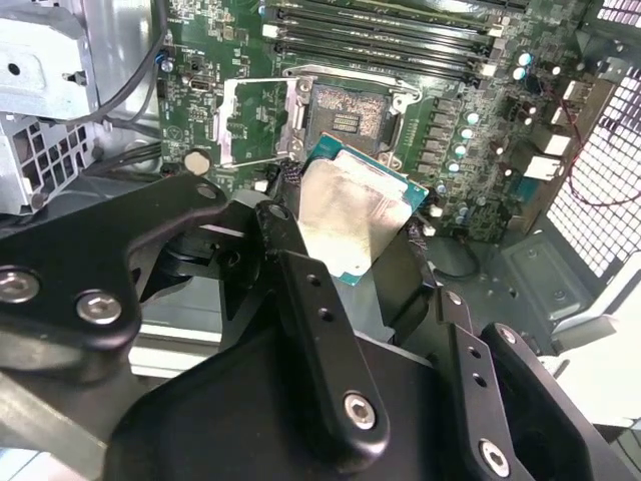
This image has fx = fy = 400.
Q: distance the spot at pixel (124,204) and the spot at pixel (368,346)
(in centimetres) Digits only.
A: 6.0
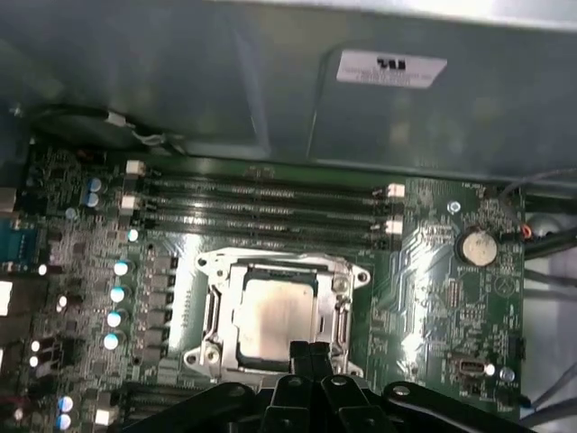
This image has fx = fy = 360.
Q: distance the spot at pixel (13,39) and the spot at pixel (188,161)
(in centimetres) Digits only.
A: 10.8
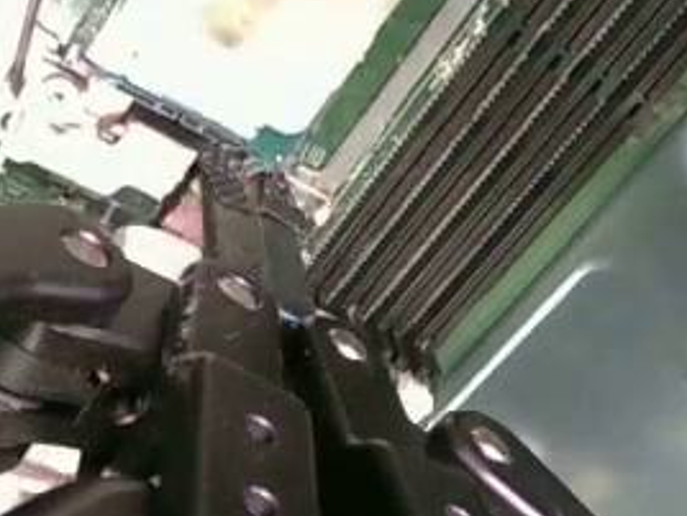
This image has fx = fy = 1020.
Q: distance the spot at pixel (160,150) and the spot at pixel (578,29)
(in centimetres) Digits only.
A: 8.3
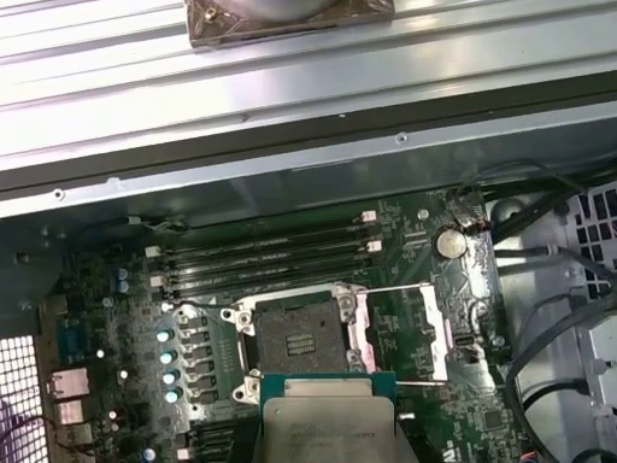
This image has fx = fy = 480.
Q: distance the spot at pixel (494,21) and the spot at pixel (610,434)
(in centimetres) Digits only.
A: 31.6
